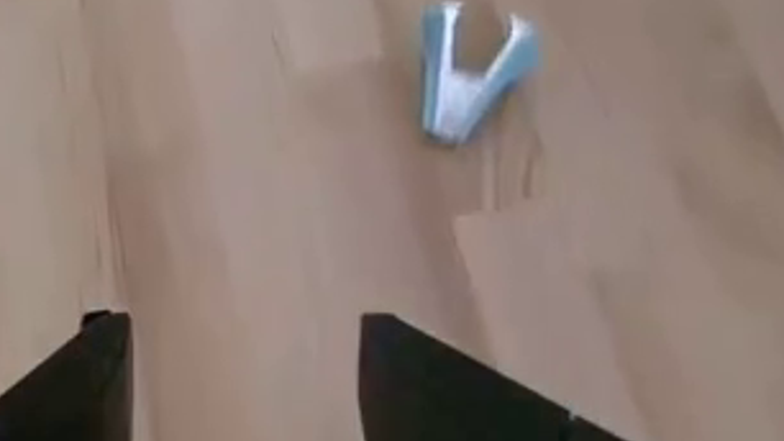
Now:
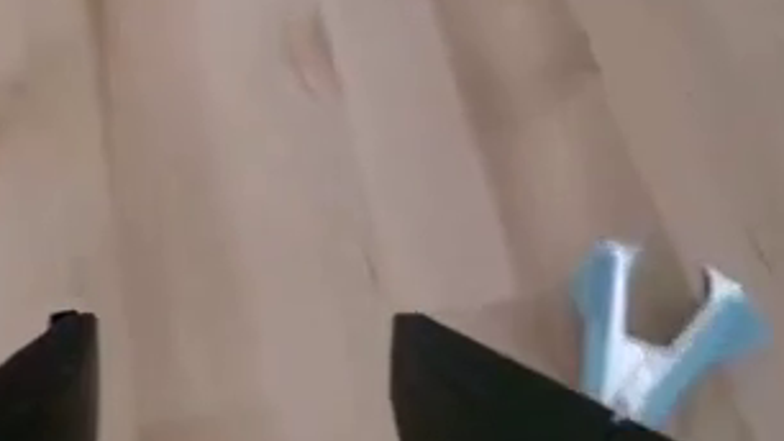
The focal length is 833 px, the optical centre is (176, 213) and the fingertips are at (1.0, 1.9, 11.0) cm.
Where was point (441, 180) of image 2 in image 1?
out of view
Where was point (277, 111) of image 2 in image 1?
out of view
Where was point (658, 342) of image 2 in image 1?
[475, 71]
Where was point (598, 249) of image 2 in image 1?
[436, 9]
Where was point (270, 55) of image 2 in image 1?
out of view
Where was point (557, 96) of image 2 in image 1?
out of view
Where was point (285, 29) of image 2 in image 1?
out of view
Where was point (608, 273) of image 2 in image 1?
[442, 25]
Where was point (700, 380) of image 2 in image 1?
[502, 95]
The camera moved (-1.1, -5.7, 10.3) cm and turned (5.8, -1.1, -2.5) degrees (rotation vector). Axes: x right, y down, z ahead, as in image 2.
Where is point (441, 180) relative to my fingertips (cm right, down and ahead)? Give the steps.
In image 1: out of view, so can't triangulate
Depth ≈ 29.6 cm
Right of the camera = (x - centre x) * depth / focal length = (441 - 176) * 29.6 / 833 = 9.4 cm
Down from the camera = (y - centre y) * depth / focal length = (180 - 213) * 29.6 / 833 = -1.2 cm
Offset = (right, down, depth) - fingertips = (9.4, -1.2, 29.6) - (1.0, 1.9, 11.0) = (8.4, -3.1, 18.6) cm
Would the fingertips close on that exact spot? no
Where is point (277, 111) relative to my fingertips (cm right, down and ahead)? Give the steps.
In image 1: out of view, so can't triangulate
Depth ≈ 31.7 cm
Right of the camera = (x - centre x) * depth / focal length = (277 - 176) * 31.7 / 833 = 3.8 cm
Down from the camera = (y - centre y) * depth / focal length = (111 - 213) * 31.7 / 833 = -3.9 cm
Offset = (right, down, depth) - fingertips = (3.8, -3.9, 31.7) - (1.0, 1.9, 11.0) = (2.8, -5.8, 20.7) cm
Would the fingertips close on that exact spot? no
